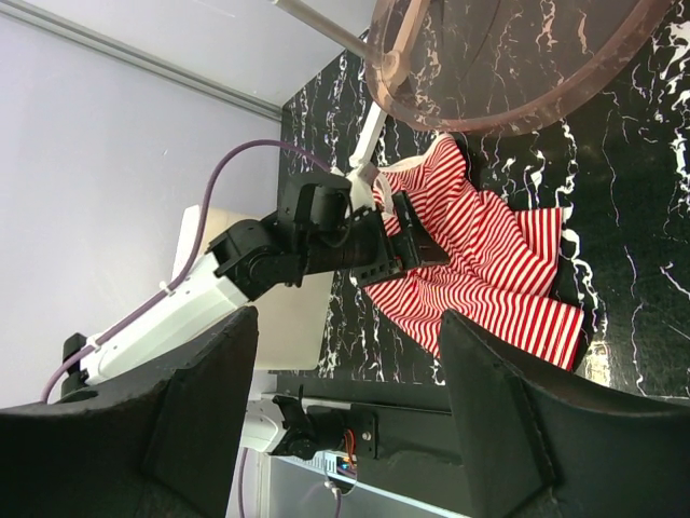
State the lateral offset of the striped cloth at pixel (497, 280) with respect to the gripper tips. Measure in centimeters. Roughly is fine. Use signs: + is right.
+18
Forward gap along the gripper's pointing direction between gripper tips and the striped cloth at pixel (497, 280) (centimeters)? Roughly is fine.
23
